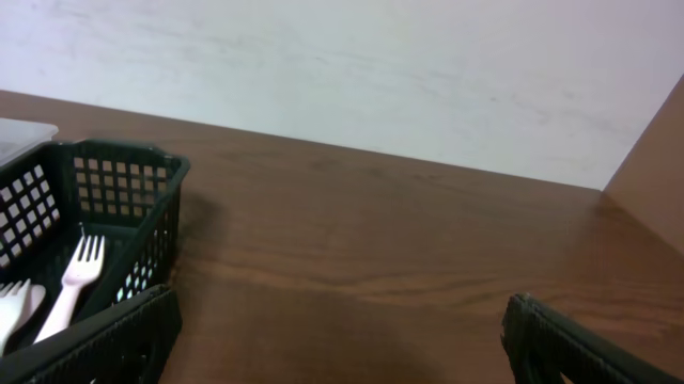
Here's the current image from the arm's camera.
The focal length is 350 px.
Q1. Do you have the pale wall in sight?
A1. Yes.

Q2. What's the depth to the spot at pixel <498, 271>? Use a full sentence.
A2. The image puts the spot at pixel <498, 271> at a depth of 39.8cm.

Q3. Where along the depth axis is the spot at pixel <252, 302>, counting from the camera? Use a full sentence.
A3. The distance between the lens and the spot at pixel <252, 302> is 30.1cm.

Q4. At which pixel can you see a fork, and how far away, in cm?
A4. <74, 271>, 28.0cm

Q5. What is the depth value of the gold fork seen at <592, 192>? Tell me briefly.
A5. No gold fork in view, so I can't say.

